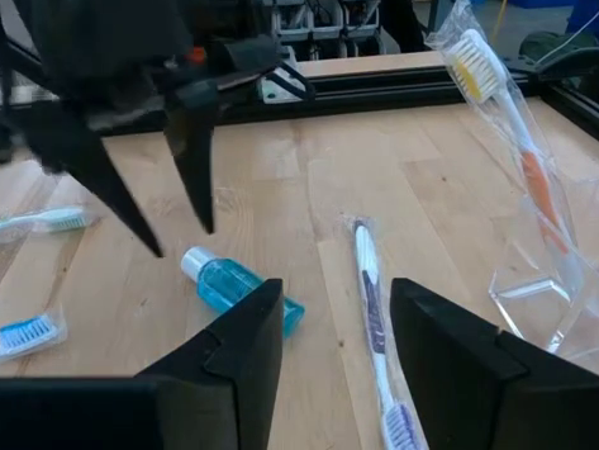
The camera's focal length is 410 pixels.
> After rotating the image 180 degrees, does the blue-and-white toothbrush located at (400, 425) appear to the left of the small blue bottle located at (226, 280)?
yes
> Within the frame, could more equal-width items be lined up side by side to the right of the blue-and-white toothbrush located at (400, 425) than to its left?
no
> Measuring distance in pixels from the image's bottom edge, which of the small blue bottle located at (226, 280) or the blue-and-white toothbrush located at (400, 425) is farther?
the small blue bottle
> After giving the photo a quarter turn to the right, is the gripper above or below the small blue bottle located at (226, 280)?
below
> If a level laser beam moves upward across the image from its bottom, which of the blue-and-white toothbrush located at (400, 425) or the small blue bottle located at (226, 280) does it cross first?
the blue-and-white toothbrush
